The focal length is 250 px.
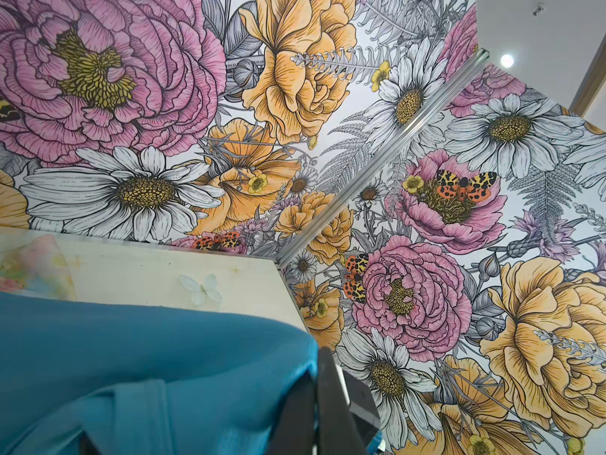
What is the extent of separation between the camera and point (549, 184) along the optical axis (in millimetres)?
610

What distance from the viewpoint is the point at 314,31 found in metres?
0.486

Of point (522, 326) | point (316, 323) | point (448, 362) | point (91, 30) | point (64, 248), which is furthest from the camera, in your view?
point (316, 323)

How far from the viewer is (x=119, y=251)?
1.893 feet

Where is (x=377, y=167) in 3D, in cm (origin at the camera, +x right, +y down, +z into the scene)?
(26.6, -20.1, 88.0)

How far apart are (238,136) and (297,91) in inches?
6.37

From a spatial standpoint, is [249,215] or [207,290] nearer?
[207,290]

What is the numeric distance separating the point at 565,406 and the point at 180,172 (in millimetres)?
975

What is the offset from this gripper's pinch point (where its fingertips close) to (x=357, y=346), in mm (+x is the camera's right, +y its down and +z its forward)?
(178, 315, 745)

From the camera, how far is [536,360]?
0.581 meters

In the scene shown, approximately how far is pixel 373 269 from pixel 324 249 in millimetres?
206

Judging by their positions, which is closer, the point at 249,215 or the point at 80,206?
the point at 80,206

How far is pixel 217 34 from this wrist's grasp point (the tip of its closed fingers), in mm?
496

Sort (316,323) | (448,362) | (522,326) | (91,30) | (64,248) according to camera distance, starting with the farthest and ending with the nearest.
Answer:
(316,323), (448,362), (522,326), (64,248), (91,30)

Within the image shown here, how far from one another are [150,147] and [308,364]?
0.541m

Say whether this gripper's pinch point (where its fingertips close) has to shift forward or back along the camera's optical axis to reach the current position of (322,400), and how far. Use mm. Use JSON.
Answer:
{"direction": "back", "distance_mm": 26}

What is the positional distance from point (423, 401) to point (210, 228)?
2.457 ft

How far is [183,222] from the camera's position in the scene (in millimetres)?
674

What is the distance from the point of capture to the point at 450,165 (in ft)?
2.471

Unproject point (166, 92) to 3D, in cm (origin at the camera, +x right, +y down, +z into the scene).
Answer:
(-23.3, -21.9, 44.8)

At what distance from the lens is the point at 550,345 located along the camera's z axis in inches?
22.44

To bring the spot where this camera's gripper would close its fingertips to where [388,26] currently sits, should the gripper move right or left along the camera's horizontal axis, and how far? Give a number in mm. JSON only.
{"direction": "right", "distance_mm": 189}

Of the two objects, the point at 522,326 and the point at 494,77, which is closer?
the point at 522,326

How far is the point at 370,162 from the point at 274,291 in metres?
0.531

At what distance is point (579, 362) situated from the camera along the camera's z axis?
540 mm

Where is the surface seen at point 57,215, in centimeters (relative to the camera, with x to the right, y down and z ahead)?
(-46.3, -2.3, 51.1)

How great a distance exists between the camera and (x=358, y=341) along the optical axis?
84.1 centimetres
